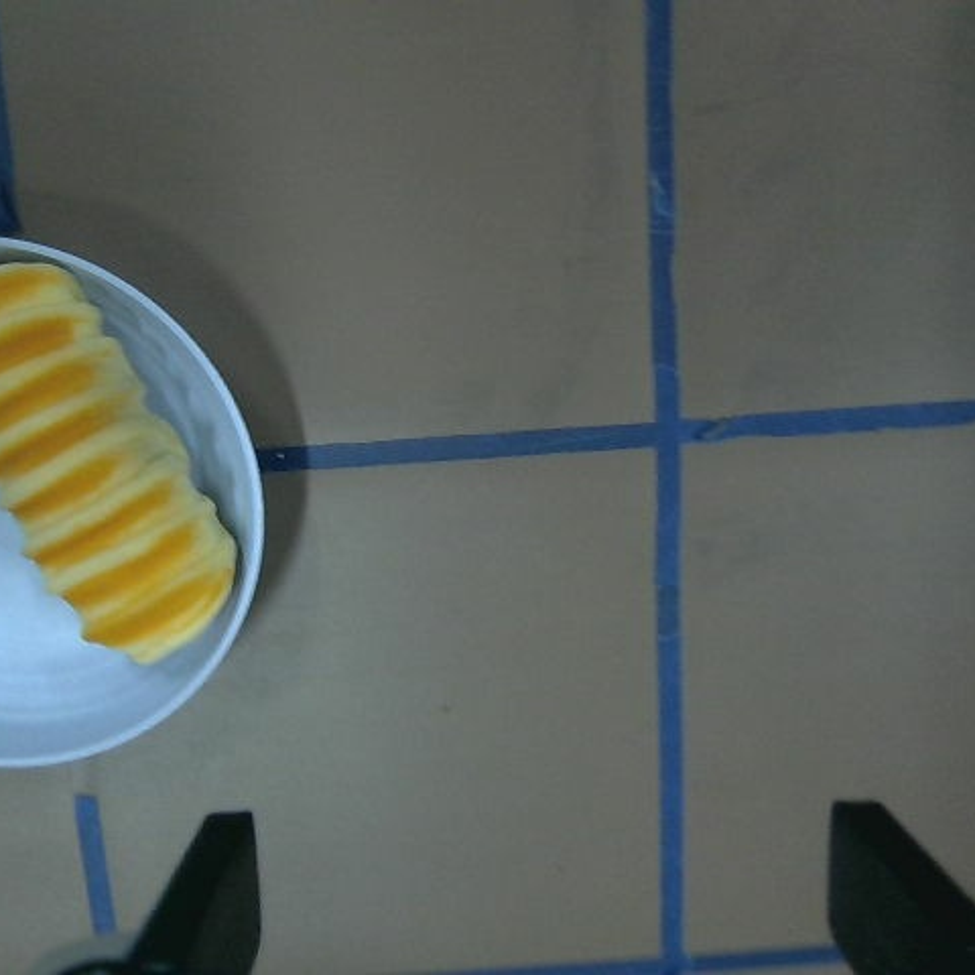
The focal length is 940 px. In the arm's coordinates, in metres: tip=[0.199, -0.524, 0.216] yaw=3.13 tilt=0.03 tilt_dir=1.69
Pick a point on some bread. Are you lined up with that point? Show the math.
Bread: at (41, 391)
Going straight down, the gripper lands at: (497, 564)
Gap right in the picture: about -0.156 m
Gap up in the picture: about 0.073 m
Picture right, in the arm's axes = (cos(yaw), sin(yaw)) = (cos(3.13), sin(3.13)) = (-1.000, 0.012)
Picture up, in the arm's axes = (-sin(yaw), cos(yaw)) = (-0.012, -1.000)
Move = gap right * picture right + gap up * picture up = -0.156 * (-1.000, 0.012) + 0.073 * (-0.012, -1.000) = (0.155, -0.075) m
Goal = tip + move = (0.199, -0.524) + (0.155, -0.075) = (0.354, -0.599) m
Length of the move = sqrt(0.155^2 + (-0.075)^2) = 0.172 m
Lined up (within 0.02 m)? 0.172 >= 0.02, so no
